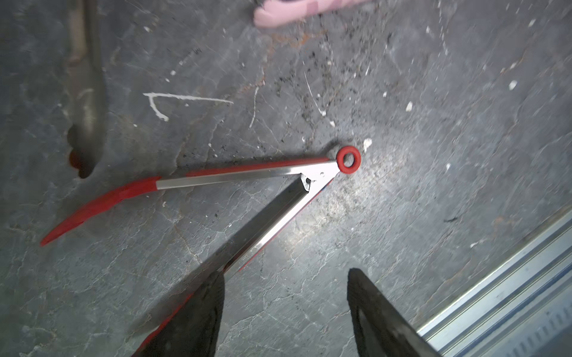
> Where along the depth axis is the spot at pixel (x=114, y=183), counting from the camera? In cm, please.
Around 16.7 centimetres.
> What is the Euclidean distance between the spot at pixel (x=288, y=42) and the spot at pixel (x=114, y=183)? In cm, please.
Around 18.3 centimetres.
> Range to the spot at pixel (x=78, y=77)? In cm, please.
Around 15.3 centimetres.
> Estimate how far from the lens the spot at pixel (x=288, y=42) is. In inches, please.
Around 6.6 inches.
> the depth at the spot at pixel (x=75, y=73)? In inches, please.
Around 6.0 inches.
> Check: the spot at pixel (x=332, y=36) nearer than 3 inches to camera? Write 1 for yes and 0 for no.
0
